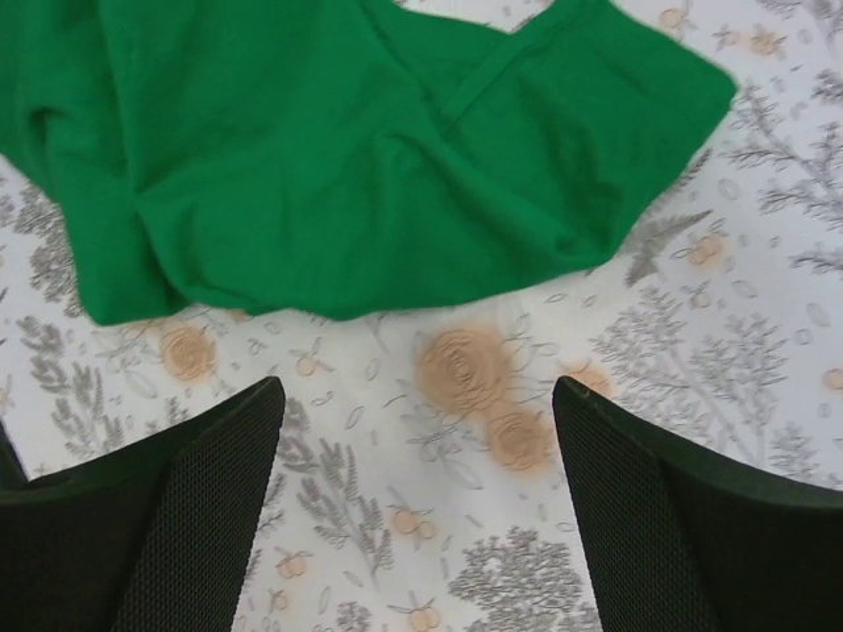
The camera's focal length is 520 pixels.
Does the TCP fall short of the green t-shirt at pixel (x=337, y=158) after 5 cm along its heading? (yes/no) Yes
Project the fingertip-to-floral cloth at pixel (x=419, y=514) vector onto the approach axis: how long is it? 0.7 cm
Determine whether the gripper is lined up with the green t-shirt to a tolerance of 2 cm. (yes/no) No
